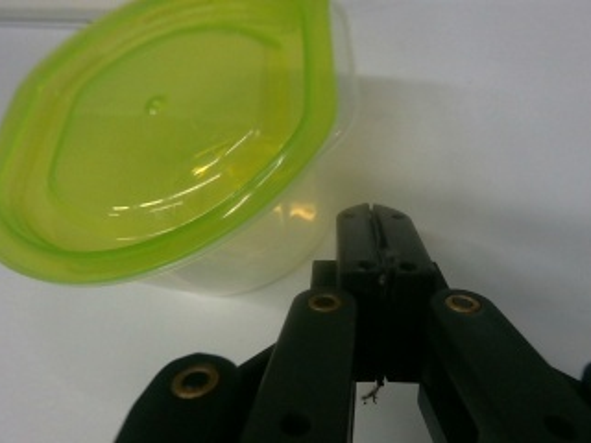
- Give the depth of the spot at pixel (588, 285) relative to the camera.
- Approximately 11.1 centimetres.
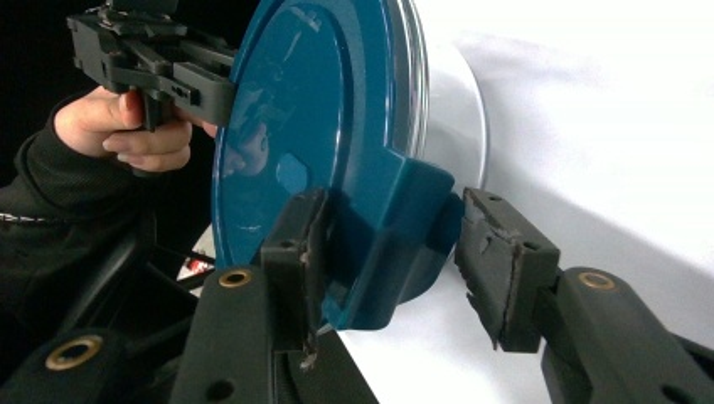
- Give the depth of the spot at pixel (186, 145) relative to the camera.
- Approximately 28.0 centimetres.
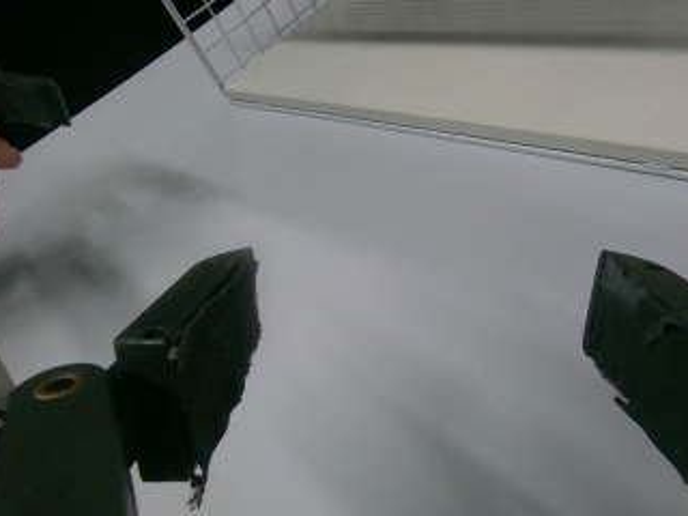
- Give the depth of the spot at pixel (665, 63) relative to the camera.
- Approximately 21.9 centimetres.
